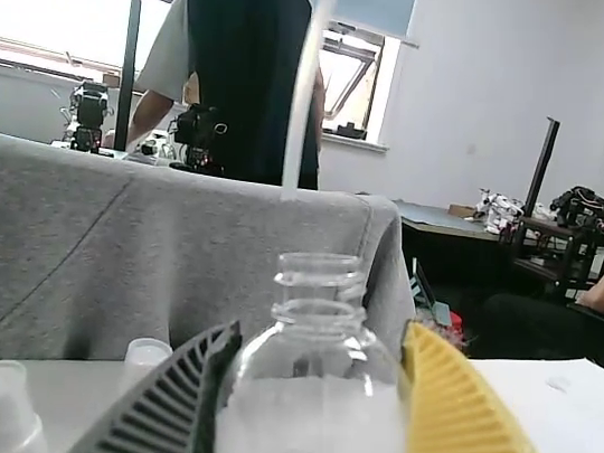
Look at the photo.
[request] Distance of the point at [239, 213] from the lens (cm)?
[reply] 46.3 cm
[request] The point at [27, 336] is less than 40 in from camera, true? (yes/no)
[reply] Yes
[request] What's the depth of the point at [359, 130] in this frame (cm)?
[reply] 269.0 cm
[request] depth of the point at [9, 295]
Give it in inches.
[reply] 15.9 in
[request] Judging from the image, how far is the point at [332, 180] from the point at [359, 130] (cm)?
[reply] 31.7 cm
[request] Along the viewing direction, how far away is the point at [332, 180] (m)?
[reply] 2.619 m
